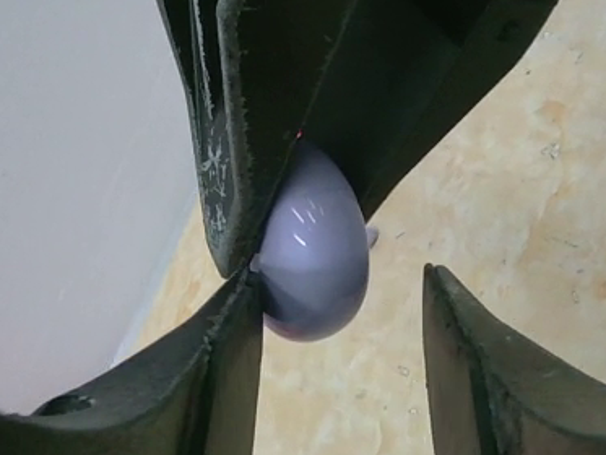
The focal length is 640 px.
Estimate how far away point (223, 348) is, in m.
0.10
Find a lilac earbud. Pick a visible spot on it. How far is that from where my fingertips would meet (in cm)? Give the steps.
Where the fingertips would meet: at (346, 282), depth ≈ 14.9 cm
Lilac earbud: at (311, 264), depth ≈ 13.2 cm
Ahead = object depth - fingertip depth = 13.2 - 14.9 = -1.7 cm
Right of the fingertips ≈ -0.8 cm
Down from the fingertips ≈ -0.6 cm
Straight-line distance = √(ahead² + right² + down²) = √((-1.7)² + (-0.8)² + (-0.6)²) = 2.0 cm
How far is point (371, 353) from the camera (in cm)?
40.6
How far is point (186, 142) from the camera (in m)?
0.70
